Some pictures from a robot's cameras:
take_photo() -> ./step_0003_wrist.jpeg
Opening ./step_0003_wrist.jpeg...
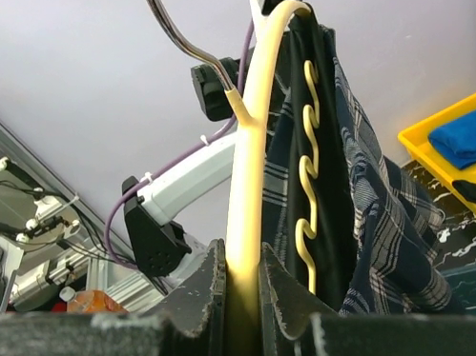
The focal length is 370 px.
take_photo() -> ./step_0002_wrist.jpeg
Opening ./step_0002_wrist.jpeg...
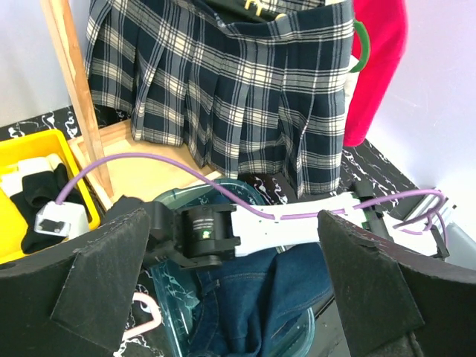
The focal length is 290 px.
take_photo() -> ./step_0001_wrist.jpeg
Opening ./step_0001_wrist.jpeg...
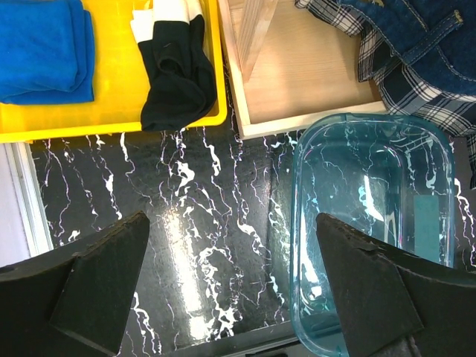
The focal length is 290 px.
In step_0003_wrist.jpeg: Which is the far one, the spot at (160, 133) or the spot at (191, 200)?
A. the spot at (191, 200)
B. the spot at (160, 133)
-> B. the spot at (160, 133)
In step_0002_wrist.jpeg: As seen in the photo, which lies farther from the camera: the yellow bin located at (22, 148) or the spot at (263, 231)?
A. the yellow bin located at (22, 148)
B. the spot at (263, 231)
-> A. the yellow bin located at (22, 148)
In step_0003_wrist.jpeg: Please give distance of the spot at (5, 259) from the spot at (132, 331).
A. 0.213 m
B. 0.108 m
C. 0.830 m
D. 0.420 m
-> C. 0.830 m
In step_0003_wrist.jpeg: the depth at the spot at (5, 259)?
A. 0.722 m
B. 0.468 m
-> A. 0.722 m
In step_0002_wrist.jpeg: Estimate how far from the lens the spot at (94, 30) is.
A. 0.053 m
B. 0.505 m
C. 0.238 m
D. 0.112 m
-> B. 0.505 m
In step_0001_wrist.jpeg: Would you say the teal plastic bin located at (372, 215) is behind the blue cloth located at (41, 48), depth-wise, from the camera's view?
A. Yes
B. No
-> A. Yes
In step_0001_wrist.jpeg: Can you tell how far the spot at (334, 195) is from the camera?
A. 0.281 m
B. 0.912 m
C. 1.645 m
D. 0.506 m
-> D. 0.506 m
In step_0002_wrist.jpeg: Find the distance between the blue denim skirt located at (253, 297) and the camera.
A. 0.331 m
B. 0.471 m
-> B. 0.471 m
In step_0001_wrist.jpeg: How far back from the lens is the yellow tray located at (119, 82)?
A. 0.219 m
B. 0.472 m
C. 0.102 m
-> B. 0.472 m
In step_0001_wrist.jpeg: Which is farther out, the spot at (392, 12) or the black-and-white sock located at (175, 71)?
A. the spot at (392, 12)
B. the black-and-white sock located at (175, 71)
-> B. the black-and-white sock located at (175, 71)
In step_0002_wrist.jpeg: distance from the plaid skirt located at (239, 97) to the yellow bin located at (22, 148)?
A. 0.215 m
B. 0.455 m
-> B. 0.455 m
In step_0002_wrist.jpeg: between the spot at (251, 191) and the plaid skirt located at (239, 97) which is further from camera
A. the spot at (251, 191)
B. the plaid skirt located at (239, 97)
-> A. the spot at (251, 191)
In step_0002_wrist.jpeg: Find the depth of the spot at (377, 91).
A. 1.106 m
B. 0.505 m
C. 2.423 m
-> B. 0.505 m
